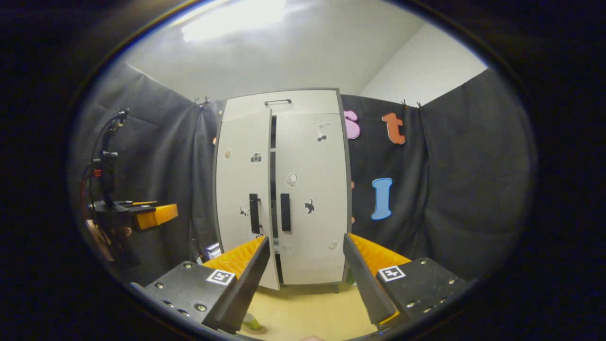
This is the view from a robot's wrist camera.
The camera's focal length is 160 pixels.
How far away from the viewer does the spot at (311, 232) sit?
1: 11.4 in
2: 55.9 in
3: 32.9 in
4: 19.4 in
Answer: 4: 19.4 in
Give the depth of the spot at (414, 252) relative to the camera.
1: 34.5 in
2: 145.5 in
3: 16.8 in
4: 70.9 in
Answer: 1: 34.5 in
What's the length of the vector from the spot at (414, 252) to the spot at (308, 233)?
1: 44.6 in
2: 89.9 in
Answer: 1: 44.6 in
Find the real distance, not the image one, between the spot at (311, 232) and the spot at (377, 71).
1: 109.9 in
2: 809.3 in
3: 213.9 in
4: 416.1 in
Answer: 1: 109.9 in
